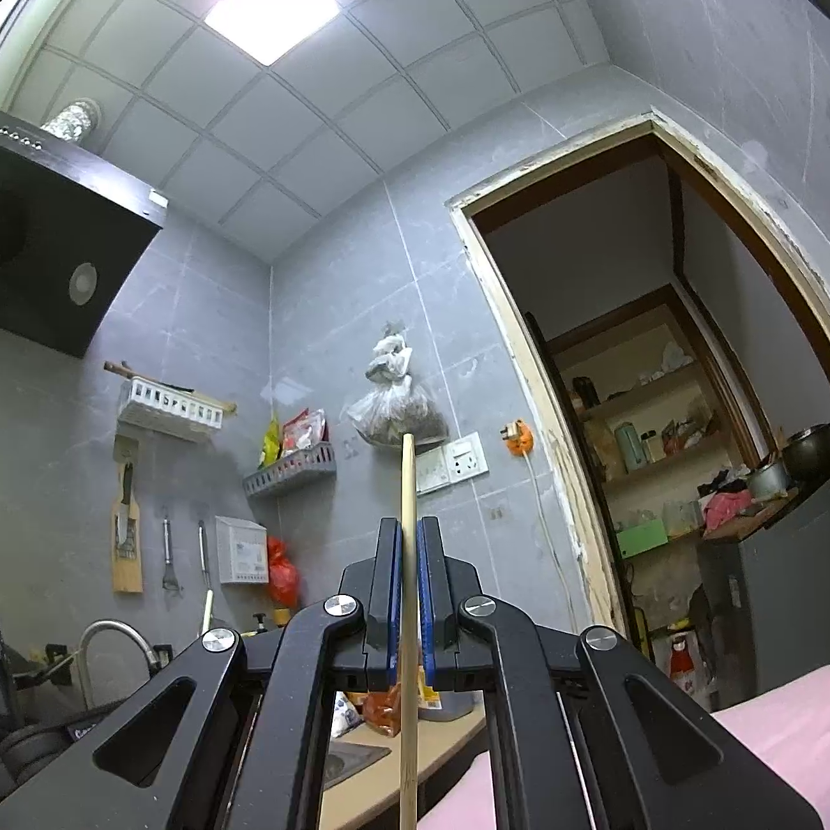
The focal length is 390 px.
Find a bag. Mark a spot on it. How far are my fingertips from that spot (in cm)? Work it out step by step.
Where the fingertips would meet: at (406, 534), depth ≈ 12.9 cm
Bag: at (398, 407), depth ≈ 80.9 cm
Ahead = object depth - fingertip depth = 80.9 - 12.9 = 68.0 cm
Right of the fingertips ≈ -1.1 cm
Down from the fingertips ≈ -7.5 cm
Total distance = √(ahead² + right² + down²) = √(68.0² + (-1.1)² + (-7.5)²) = 68.4 cm
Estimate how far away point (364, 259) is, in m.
1.15
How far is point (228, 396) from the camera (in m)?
1.07
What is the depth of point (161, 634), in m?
0.63
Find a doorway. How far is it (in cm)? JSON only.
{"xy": [738, 436], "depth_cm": 134.4}
